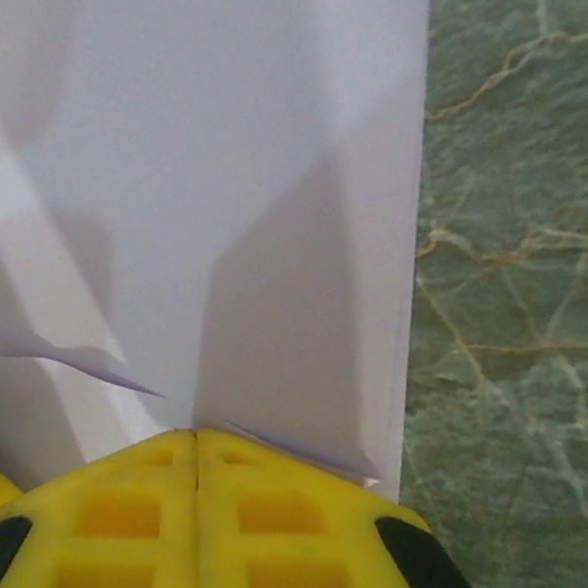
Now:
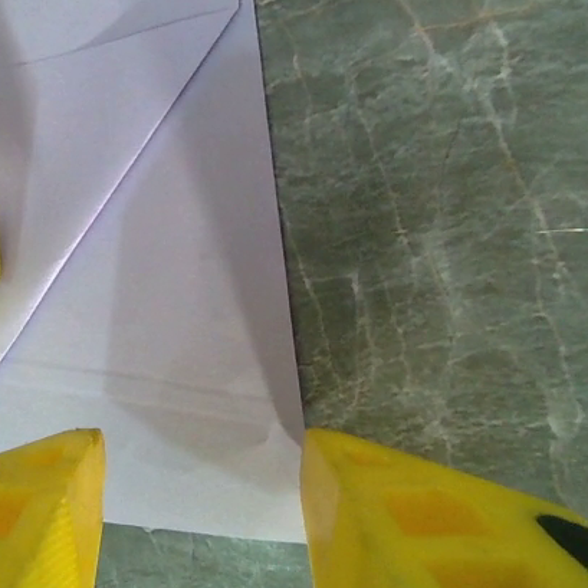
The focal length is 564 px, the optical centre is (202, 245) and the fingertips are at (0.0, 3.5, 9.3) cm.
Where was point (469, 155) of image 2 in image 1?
[540, 513]
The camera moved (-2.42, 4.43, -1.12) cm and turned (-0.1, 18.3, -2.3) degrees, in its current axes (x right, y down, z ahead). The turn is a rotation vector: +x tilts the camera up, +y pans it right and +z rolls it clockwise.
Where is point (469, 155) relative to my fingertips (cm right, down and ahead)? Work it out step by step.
Match in image 1: (540, 513)
Lens distortion: small
With the camera's turn undone = (540, 513) rotated by (0.1, -18.3, 2.3) degrees = (319, 489)
Disparity in y = 489 - 155 = 334 px
Pixels from centre = 489 - 245 = 244 px
Depth = (focal length * move down - pixels from centre * move ahead) / disparity = (564 * 4.43 - 244 * (-1.12)) / 334 = (2498.52 - (-273.28)) / 334 = 2771.8 / 334 = 8.3 cm
Right of the camera = (x - centre x) * depth / focal length = (469 - 202) * 8.3 / 564 = 3.9 cm
Down from the camera = (y - centre y) * depth / focal length = (155 - 245) * 8.3 / 564 = -1.3 cm
From the fingertips = (right, down, depth) - fingertips = (3.9, -1.3, 8.3) - (0.0, 3.5, 9.3) = (3.9, -4.8, -1.0) cm
Is that point where the fingertips would close? no
